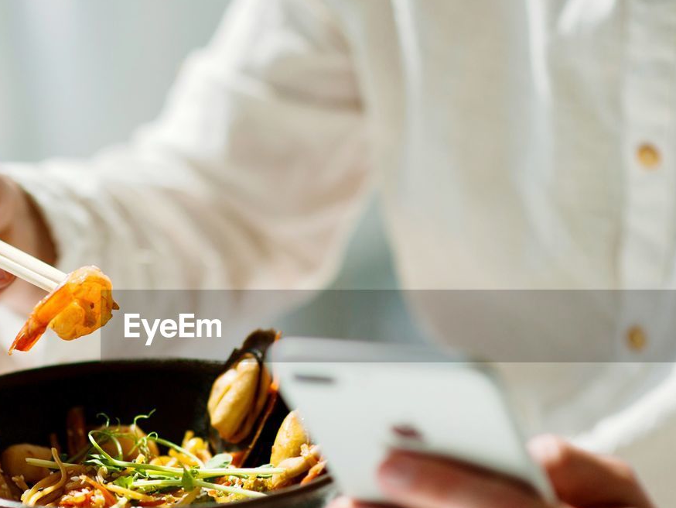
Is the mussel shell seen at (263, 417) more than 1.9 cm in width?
Yes
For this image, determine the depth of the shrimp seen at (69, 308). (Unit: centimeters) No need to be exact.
Roughly 63 cm.
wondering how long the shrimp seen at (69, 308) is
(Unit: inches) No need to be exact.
I'd put the shrimp seen at (69, 308) at 2 in.
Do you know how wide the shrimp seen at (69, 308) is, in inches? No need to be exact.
Close to 1 in.
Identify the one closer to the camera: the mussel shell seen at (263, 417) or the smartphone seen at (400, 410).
I'd say the smartphone.
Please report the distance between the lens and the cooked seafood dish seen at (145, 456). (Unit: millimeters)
Looks like 653 mm.
